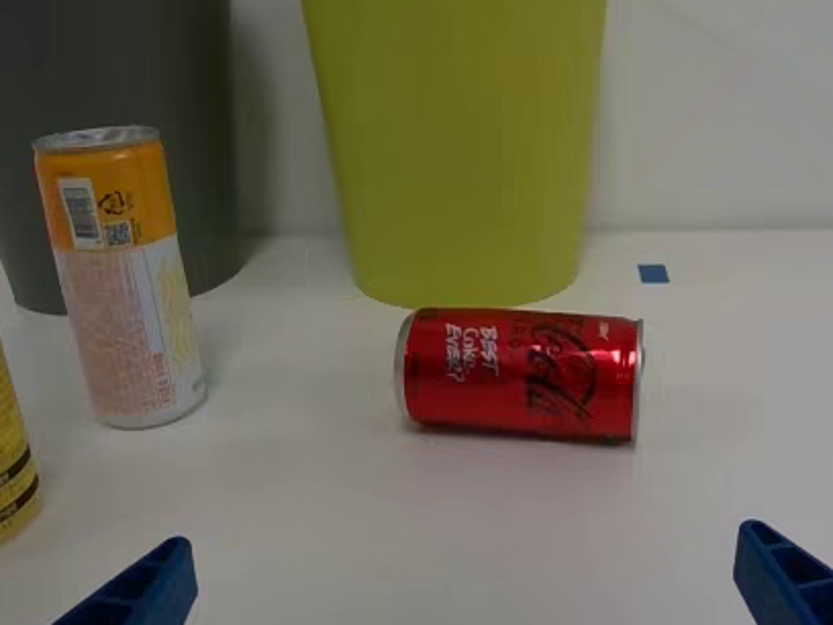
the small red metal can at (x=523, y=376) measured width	0.06 metres
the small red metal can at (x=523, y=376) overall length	0.10 metres
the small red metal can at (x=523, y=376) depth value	0.33 metres
